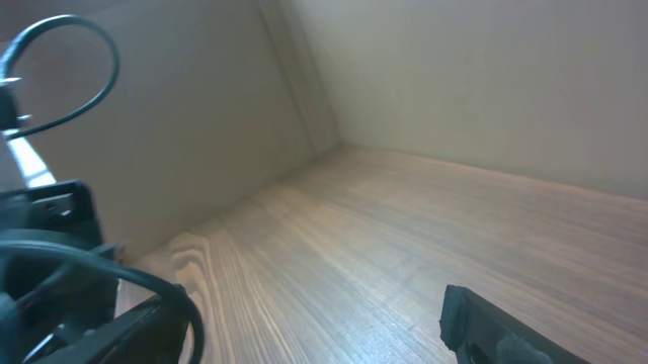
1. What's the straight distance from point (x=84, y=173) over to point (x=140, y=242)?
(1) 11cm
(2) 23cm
(2) 23cm
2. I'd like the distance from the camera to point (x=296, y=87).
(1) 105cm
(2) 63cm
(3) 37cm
(1) 105cm
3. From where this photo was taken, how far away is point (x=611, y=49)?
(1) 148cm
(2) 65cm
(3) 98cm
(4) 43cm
(4) 43cm
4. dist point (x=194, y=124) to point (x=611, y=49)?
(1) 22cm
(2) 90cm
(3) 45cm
(2) 90cm
